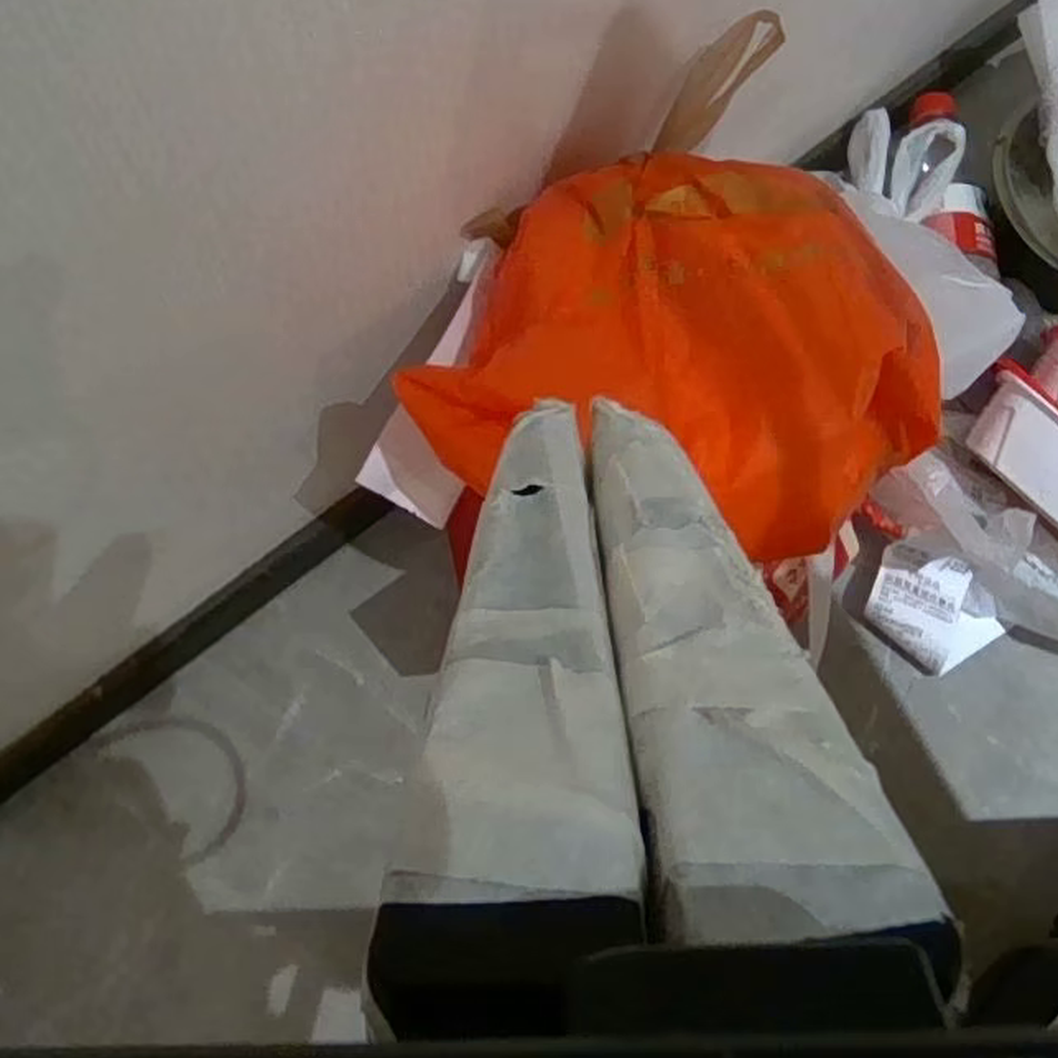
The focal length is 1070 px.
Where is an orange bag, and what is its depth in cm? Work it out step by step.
Position in the image: (695, 293)
Endpoints: (559, 182), (850, 512)
Size in the image = √((850 − 559)² + (512 − 182)²) = 440 px
Physical size ≈ 19.8 cm
Distance = focal length × physical size / size in the image = 1070 × 19.8 / 440 = 48.1 cm
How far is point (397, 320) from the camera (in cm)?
55.7
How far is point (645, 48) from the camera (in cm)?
50.6
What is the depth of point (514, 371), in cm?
43.6
